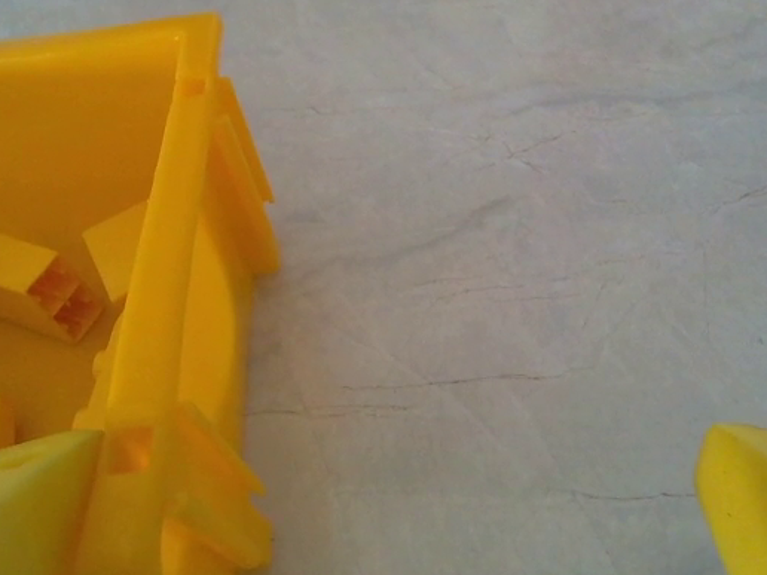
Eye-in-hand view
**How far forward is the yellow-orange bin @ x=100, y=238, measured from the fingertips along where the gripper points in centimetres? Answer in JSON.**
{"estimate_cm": 8.5}

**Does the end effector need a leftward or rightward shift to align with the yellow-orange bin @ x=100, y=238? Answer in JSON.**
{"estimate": "left"}

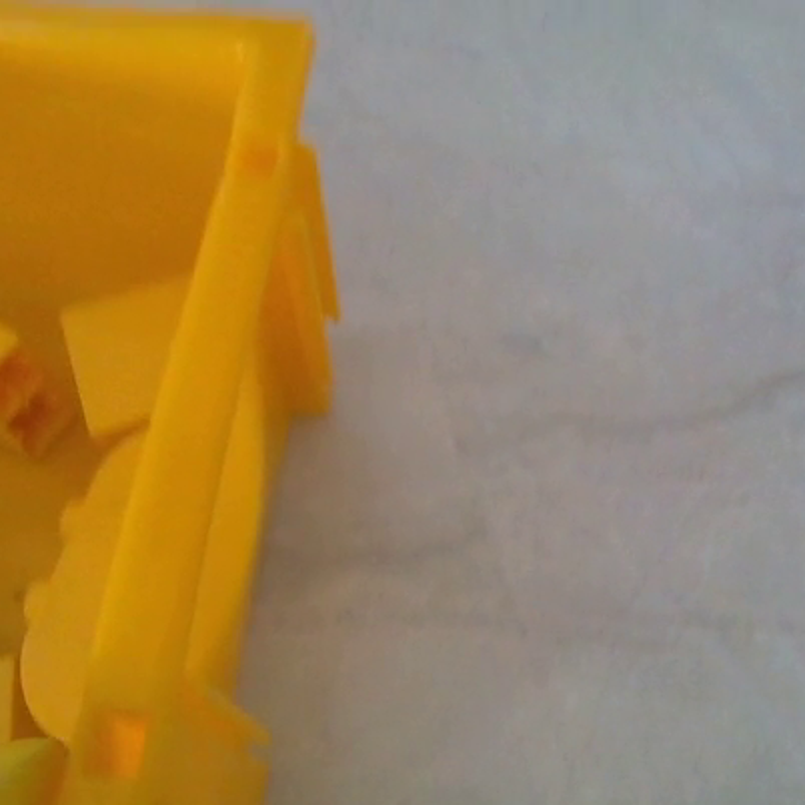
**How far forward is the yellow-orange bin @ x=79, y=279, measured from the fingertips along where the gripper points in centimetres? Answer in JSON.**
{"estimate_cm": 10.3}

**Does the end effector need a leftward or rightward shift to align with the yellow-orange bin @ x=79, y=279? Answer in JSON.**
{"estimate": "left"}

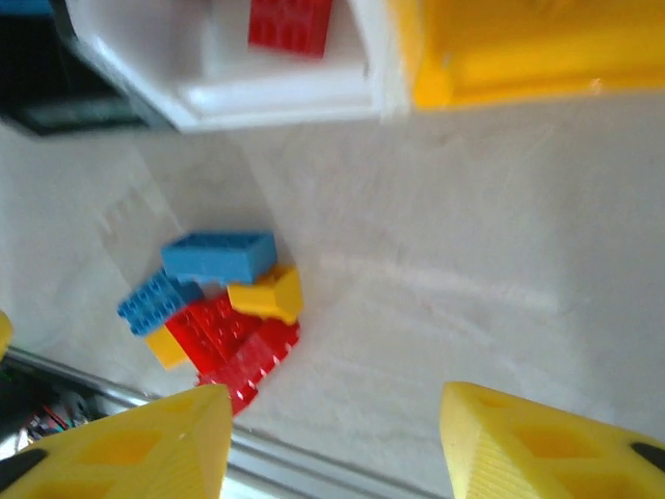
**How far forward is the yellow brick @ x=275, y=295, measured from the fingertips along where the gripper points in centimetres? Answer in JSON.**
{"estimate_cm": 12.7}

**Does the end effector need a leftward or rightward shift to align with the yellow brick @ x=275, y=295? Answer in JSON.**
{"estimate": "left"}

